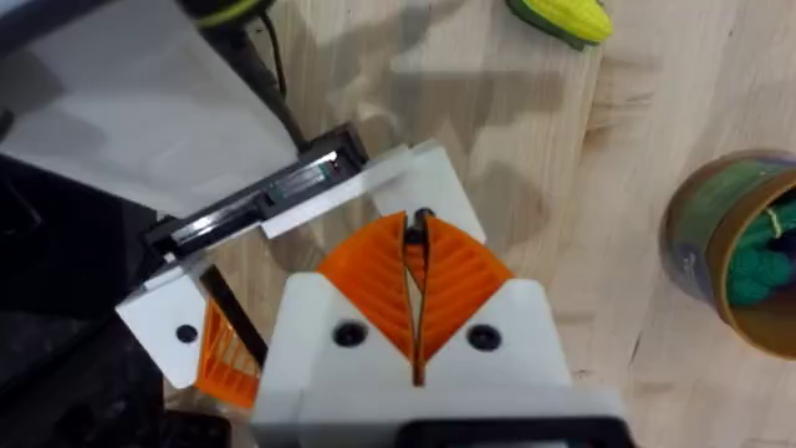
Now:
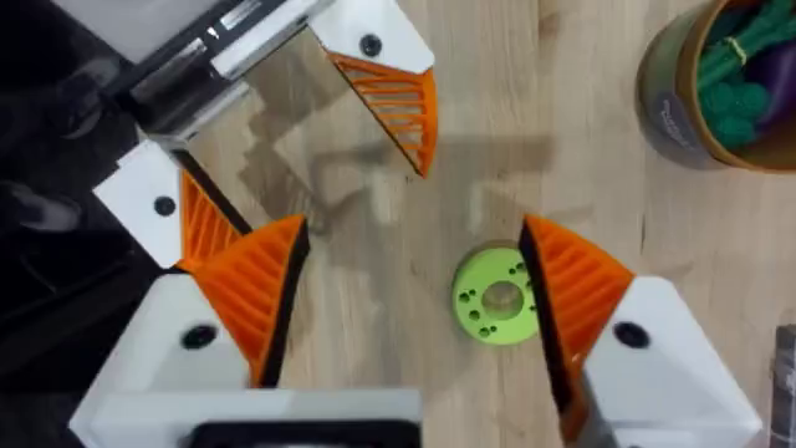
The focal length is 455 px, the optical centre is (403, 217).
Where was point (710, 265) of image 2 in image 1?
[690, 388]
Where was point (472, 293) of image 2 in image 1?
hidden
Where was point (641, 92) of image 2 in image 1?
[668, 222]
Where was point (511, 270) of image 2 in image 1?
hidden
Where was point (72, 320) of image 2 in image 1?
[70, 380]
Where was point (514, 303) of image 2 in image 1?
hidden
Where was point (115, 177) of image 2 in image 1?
[142, 300]
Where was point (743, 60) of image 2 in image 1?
[777, 234]
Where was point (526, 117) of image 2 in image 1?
[551, 220]
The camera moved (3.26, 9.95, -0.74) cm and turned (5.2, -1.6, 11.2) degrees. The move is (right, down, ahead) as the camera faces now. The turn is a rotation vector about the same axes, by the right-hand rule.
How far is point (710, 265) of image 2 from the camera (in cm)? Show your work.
Match in image 1: (690, 388)
Lens distortion: small
Corrected for the turn = (690, 388) rotated by (-5.2, 1.6, -11.2) degrees = (752, 376)
Disparity in y = 376 - 265 = 111 px
Pixels from centre = 376 - 217 = 159 px
Depth = (focal length * move down - pixels from centre * move ahead) / disparity = (455 * 9.95 - 159 * (-0.74)) / 111 = (4527.25 - (-117.66)) / 111 = 4644.91 / 111 = 41.8 cm
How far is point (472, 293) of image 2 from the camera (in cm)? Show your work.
Match in image 1: hidden, so can't triangulate
Depth by eye: about 41.0 cm
